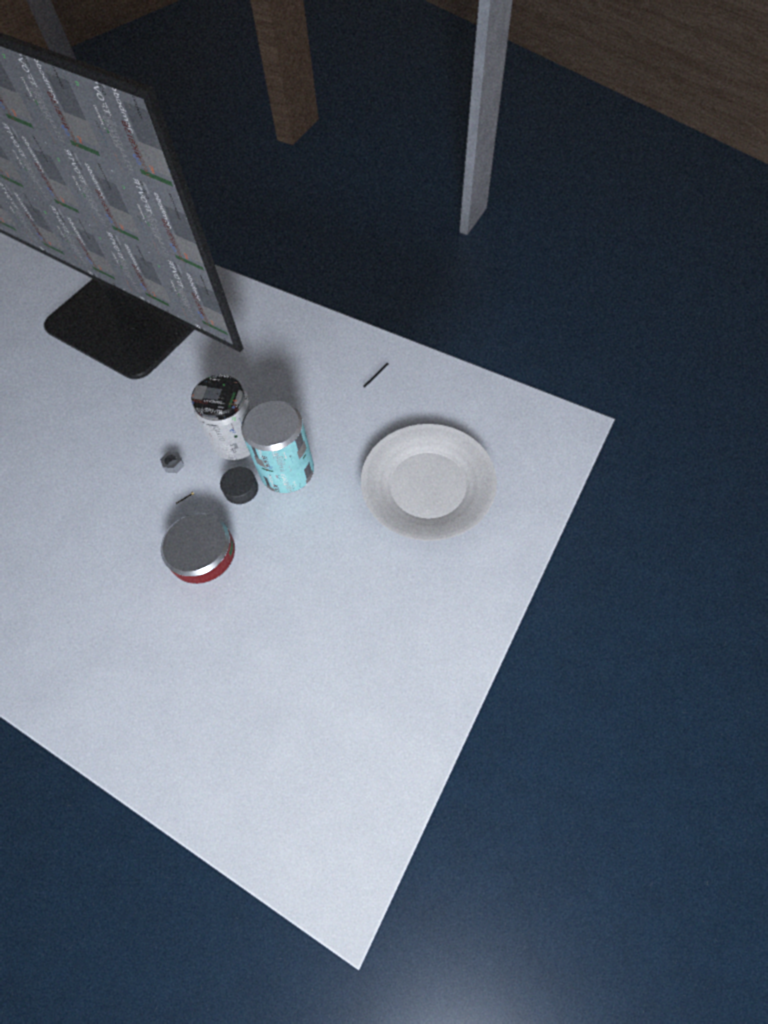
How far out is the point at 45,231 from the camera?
0.852m

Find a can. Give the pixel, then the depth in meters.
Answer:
(278, 446), 0.702 meters

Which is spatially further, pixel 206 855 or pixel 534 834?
pixel 534 834

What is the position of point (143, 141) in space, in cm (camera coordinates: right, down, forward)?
(-23.2, -35.8, 57.7)

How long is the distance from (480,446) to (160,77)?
334.7 cm

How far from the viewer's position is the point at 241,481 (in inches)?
30.84

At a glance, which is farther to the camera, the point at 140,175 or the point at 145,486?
the point at 145,486

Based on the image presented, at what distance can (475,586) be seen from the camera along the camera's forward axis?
2.384ft

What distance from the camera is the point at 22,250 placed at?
3.432ft

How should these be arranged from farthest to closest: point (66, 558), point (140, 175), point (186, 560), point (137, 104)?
1. point (66, 558)
2. point (186, 560)
3. point (140, 175)
4. point (137, 104)

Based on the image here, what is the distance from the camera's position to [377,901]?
0.581 m

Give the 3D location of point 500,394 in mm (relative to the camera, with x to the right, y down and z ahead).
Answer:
(168, -169, 861)

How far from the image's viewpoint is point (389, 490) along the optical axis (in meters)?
0.788

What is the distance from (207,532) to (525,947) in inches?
48.17

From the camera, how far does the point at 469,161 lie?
7.051ft

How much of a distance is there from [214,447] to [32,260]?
563mm

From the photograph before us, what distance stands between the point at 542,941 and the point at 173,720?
1.135 metres

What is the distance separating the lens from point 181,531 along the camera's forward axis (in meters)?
0.737

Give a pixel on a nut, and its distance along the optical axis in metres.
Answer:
(170,458), 0.824 metres
